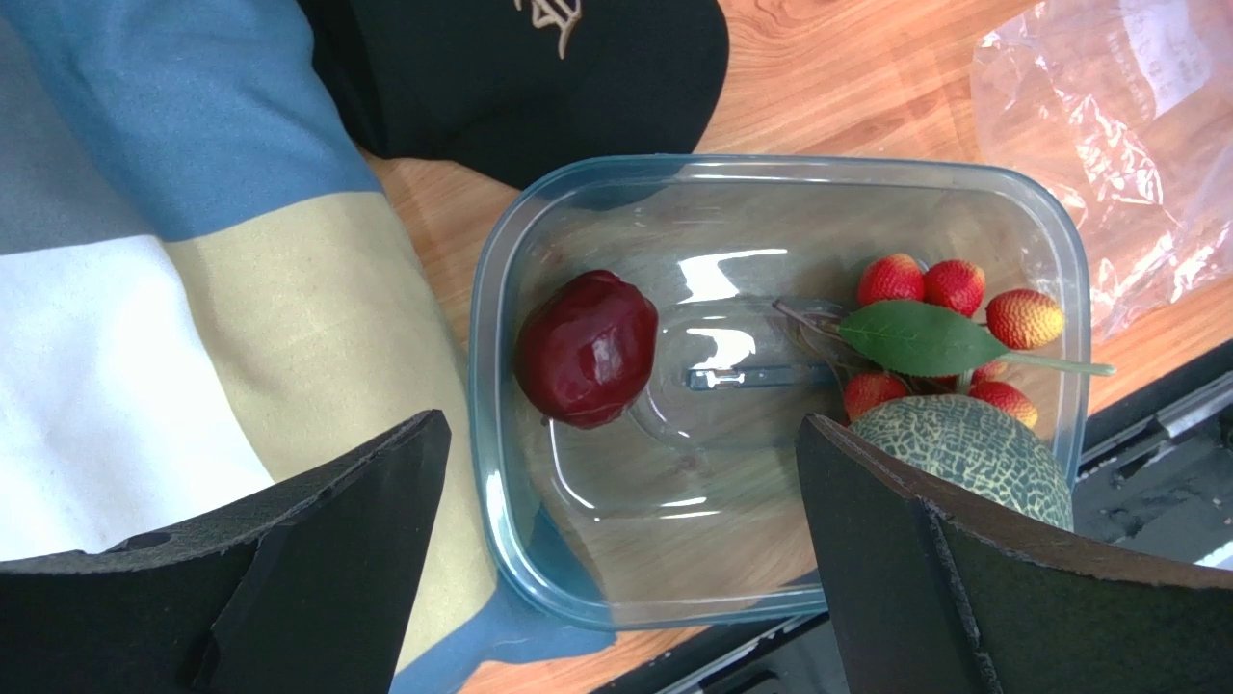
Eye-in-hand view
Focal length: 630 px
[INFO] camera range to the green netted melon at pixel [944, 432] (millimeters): 297
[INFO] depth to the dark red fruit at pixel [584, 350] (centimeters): 32.9
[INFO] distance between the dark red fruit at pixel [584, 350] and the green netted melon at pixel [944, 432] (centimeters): 18.1
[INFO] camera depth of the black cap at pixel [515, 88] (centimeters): 31.6
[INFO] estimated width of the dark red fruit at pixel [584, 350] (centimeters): 8.3
